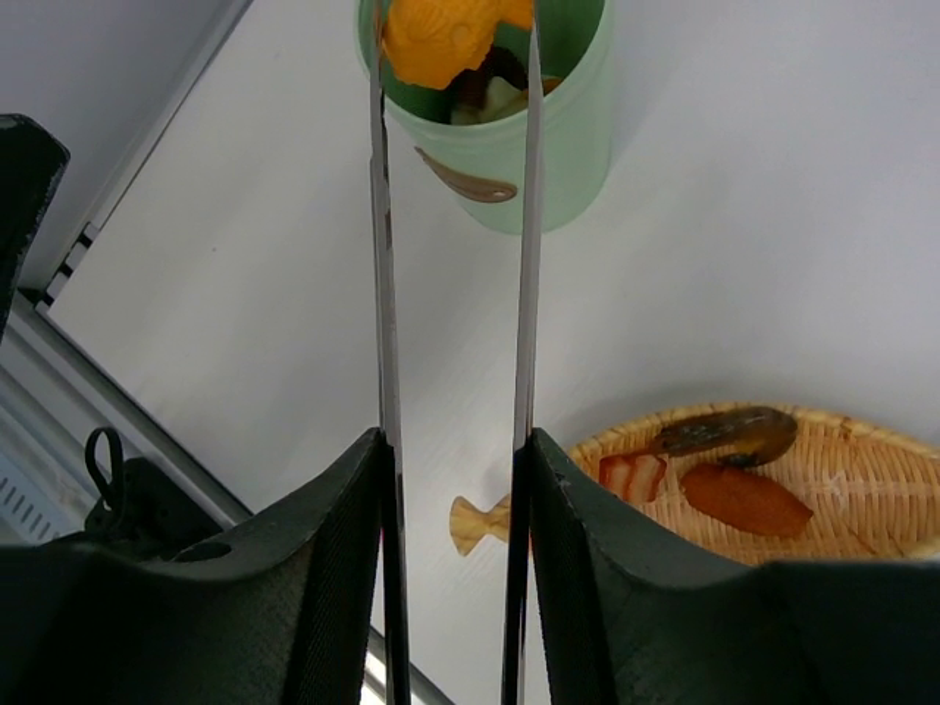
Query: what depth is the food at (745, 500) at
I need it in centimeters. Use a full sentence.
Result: From the viewpoint of this photo, the food at (745, 500) is 31.6 centimeters away.
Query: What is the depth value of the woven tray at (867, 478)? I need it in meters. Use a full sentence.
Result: In this image, the depth of the woven tray at (867, 478) is roughly 0.306 meters.
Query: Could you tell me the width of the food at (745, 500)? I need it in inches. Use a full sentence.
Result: To grasp the food at (745, 500), the gripper must open about 1.3 inches.
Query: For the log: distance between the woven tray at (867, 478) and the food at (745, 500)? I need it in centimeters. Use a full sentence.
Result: The actual distance between the woven tray at (867, 478) and the food at (745, 500) is close to 6.4 centimeters.
